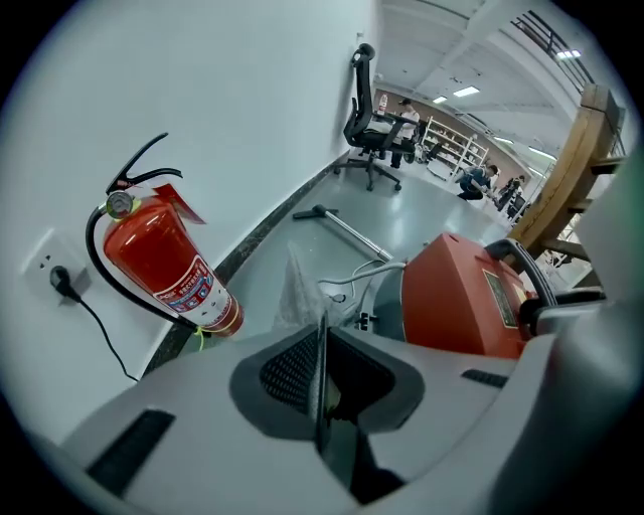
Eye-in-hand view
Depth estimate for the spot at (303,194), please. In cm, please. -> 92.9 centimeters from the camera.
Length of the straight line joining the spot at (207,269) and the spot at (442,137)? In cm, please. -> 676.7 centimeters or so.
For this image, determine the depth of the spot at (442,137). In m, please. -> About 3.580 meters.
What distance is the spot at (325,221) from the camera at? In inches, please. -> I'd say 31.6 inches.
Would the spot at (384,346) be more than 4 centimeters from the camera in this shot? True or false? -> true
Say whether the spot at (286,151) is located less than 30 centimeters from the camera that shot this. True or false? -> false
